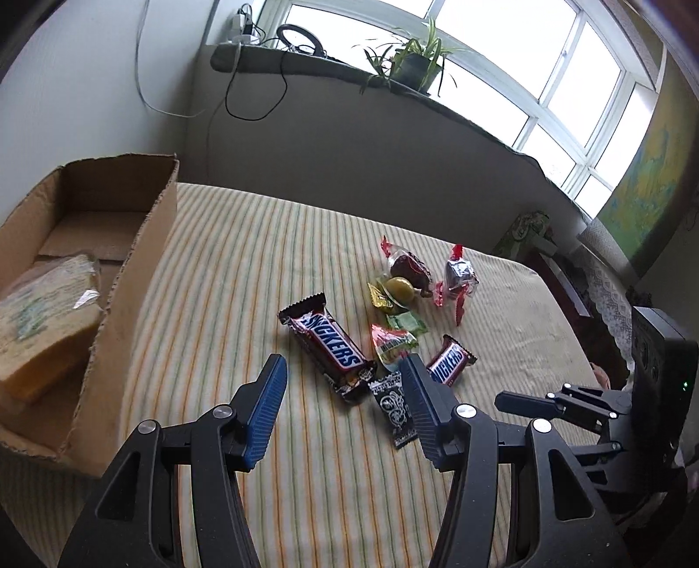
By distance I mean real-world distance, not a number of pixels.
**Question:** Judging from the image, how far is pixel 529,271 from pixel 158,137? Round it.
**Answer:** Straight-line distance, pixel 529,271 to pixel 158,137: 82 cm.

**Question:** At what distance from the camera does pixel 440,103 appear? Round it.
**Answer:** The depth of pixel 440,103 is 54 cm.

**Question:** How far away from the viewer does pixel 529,271 sit? Round it.
**Answer:** The picture puts pixel 529,271 at a depth of 44 cm.

**Question:** Please identify which of pixel 305,409 and pixel 318,173 is nearest the camera.
**Answer:** Depth-wise, of pixel 305,409 and pixel 318,173, the nearer is pixel 305,409.

**Question:** Work out which of pixel 393,325 and pixel 158,137 is closer to the camera.
**Answer:** Of the two, pixel 393,325 and pixel 158,137, the one nearest the camera is pixel 393,325.

**Question:** Using depth, how far is pixel 393,325 from pixel 491,259? Round it.
**Answer:** Taking depth into account, pixel 393,325 and pixel 491,259 are 29 cm apart.

**Question:** the depth at pixel 491,259? Round it.
**Answer:** Along the camera's viewing axis, pixel 491,259 is 41 cm out.

